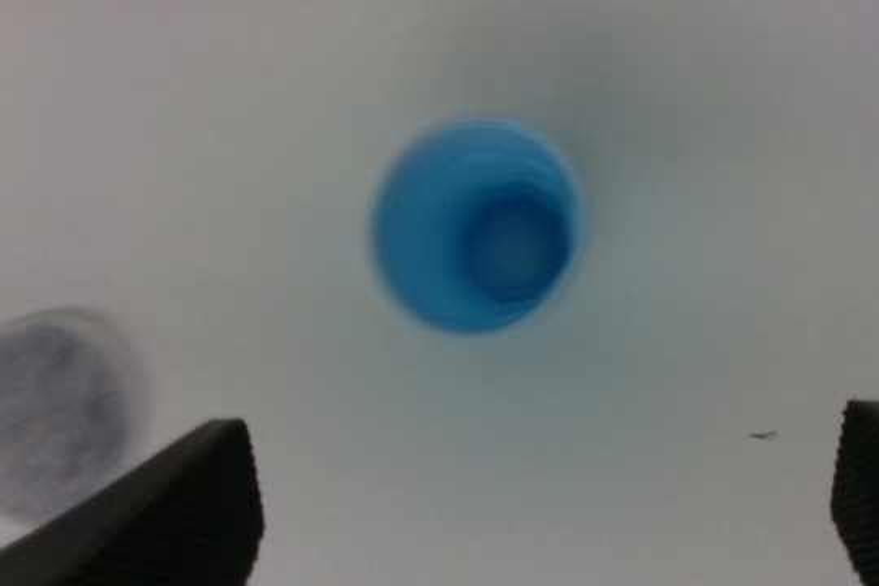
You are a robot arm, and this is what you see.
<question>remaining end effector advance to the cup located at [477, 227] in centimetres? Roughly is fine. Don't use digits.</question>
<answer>nineteen centimetres</answer>
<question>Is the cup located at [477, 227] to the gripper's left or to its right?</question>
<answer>left</answer>
